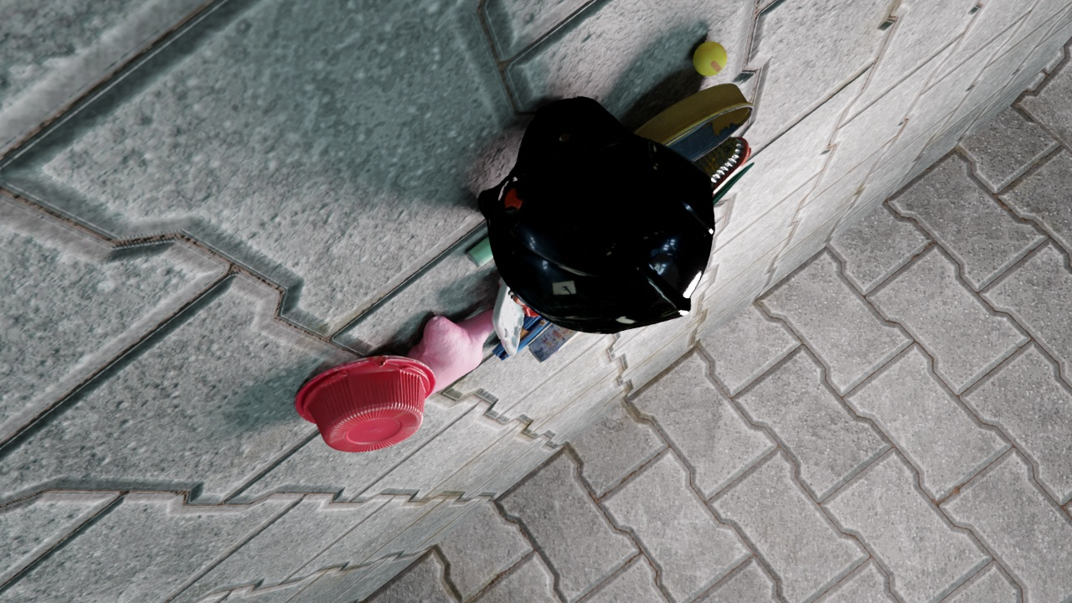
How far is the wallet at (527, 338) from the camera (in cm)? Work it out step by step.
Endpoints: (497, 357), (542, 317)
True span ≈ 10.7 cm
Apparent span = √((542 − 497)² + (357 − 317)²) = 60 px
Focal length ≈ 770 px
Distance = focal length × true span ÷ apparent span = 770 × 10.7 ÷ 60 = 137.3 cm
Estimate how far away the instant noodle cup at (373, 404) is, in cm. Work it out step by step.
Endpoints: (299, 415), (435, 379)
True span ≈ 19.2 cm
Apparent span = √((435 − 299)² + (415 − 379)²) = 141 px
Distance = focal length × true span ÷ apparent span = 770 × 19.2 ÷ 141 = 104.9 cm
